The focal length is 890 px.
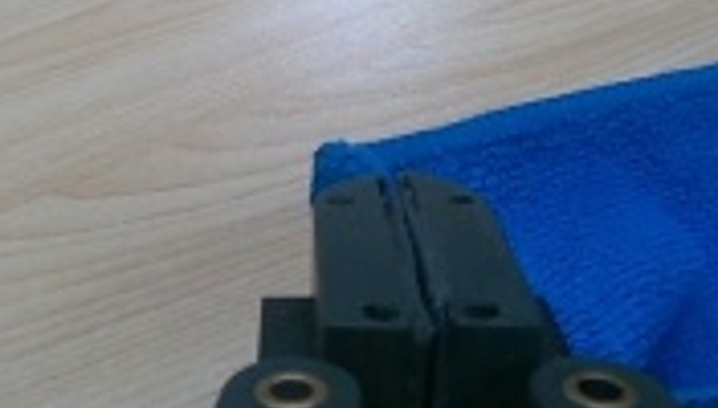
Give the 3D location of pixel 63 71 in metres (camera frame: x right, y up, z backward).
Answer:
(-0.077, 0.034, -0.225)

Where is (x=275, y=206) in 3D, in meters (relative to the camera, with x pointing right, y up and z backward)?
(-0.019, 0.000, -0.201)

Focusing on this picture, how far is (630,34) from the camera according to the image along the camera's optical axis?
24.4 cm

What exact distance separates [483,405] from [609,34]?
0.601 feet

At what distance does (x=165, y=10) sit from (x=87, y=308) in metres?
0.097

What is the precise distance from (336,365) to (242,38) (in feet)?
0.549

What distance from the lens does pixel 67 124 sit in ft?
0.700

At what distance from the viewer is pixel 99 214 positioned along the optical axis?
0.645 ft

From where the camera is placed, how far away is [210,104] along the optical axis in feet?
0.721

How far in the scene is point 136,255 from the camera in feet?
0.625

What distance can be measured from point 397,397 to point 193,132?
0.470ft

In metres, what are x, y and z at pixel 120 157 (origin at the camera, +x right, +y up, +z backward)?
(-0.057, 0.011, -0.207)

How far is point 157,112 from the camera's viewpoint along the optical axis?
217mm

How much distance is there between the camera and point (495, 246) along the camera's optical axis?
97 millimetres

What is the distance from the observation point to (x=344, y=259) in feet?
0.307

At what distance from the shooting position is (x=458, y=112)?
222mm
